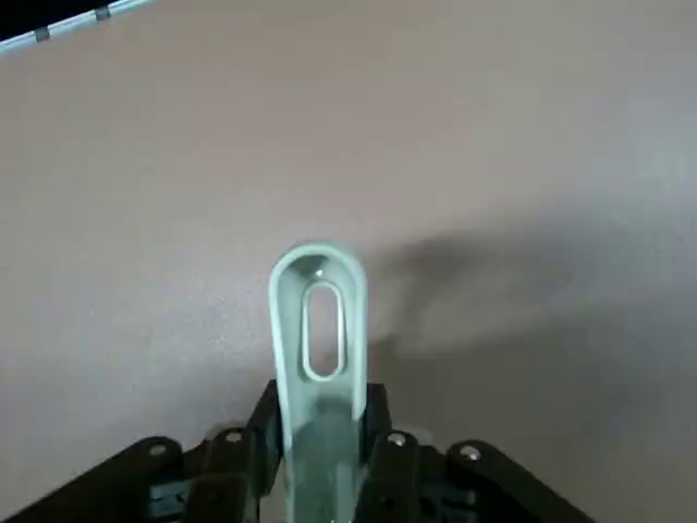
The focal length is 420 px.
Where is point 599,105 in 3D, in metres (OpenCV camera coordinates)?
(0.132, -0.086, 0.222)

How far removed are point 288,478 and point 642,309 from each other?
0.190 m

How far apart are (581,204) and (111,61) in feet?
0.906

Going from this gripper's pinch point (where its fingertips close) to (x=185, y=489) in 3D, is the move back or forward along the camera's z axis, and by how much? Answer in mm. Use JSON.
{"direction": "back", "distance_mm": 75}

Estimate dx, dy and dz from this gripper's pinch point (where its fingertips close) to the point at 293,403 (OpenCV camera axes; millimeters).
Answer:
(-11, -5, -13)

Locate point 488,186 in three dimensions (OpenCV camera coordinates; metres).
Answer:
(0.073, -0.043, 0.224)

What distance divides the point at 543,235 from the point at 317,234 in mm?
119

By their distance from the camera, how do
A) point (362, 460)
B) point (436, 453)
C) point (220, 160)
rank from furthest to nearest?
point (220, 160)
point (362, 460)
point (436, 453)

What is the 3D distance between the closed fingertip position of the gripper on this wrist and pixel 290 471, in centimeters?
2.6

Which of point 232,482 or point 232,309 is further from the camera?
point 232,309

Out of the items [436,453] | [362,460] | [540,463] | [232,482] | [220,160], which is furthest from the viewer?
[220,160]

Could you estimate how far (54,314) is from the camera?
237mm

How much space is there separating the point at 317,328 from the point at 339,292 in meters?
0.077

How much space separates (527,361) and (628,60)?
0.552 feet

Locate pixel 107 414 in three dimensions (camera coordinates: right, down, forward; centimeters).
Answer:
(-13.4, 8.1, 23.0)

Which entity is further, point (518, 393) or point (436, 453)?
point (518, 393)

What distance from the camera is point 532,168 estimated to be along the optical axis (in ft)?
0.730

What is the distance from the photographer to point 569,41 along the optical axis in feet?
0.740

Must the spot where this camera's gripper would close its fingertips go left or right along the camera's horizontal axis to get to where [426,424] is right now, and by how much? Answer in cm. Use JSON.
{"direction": "right", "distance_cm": 4.7}

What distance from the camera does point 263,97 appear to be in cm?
23.7

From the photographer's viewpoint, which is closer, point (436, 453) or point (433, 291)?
point (436, 453)

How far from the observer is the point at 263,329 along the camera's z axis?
0.746 ft

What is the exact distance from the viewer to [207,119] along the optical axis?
0.782ft

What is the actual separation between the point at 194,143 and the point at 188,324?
0.333 feet

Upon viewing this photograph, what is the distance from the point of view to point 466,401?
21.7cm

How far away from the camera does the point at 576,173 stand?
0.220 meters

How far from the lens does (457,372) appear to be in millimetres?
218
